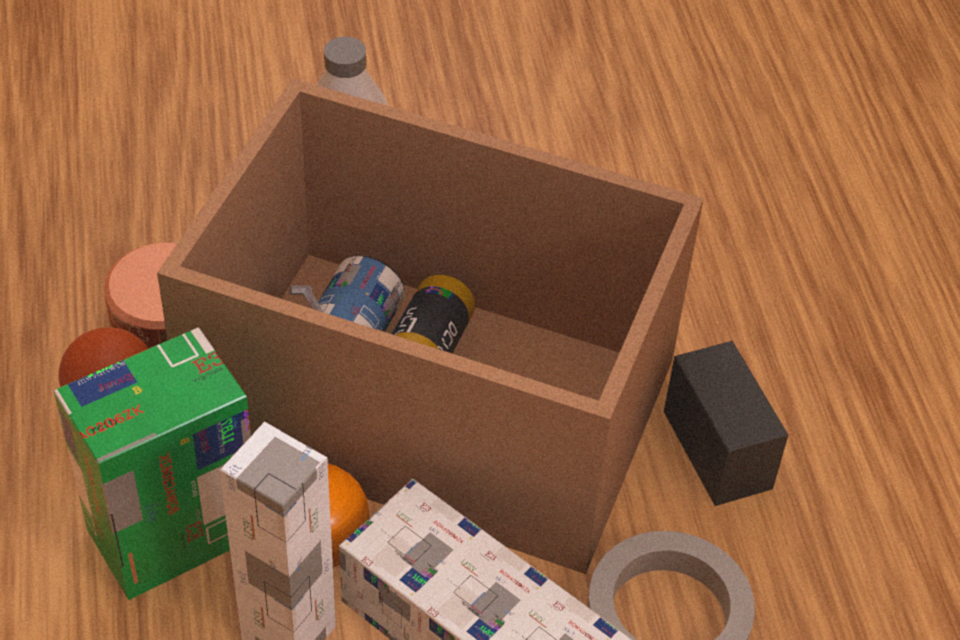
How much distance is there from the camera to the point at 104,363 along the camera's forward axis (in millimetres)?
1168

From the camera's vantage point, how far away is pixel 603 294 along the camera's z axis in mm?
1231

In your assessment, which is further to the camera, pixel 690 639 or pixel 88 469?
pixel 690 639

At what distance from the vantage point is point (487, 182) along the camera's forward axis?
1.192m

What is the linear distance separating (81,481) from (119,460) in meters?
0.086

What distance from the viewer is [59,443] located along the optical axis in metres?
1.201

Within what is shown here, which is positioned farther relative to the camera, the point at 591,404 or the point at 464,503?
the point at 464,503

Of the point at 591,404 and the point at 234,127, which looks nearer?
the point at 591,404

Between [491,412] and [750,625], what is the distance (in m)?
0.220

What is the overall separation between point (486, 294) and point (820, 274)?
26.5cm

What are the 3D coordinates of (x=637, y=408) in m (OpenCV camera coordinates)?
(0.105, 0.059, 1.142)

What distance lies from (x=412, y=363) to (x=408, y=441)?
81 millimetres

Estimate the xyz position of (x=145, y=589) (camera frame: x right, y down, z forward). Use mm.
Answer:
(-218, 176, 1122)

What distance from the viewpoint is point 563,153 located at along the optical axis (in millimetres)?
1411

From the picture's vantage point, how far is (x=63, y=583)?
3.698ft

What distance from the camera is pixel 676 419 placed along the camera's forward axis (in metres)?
1.216

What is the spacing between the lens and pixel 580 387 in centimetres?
124.7
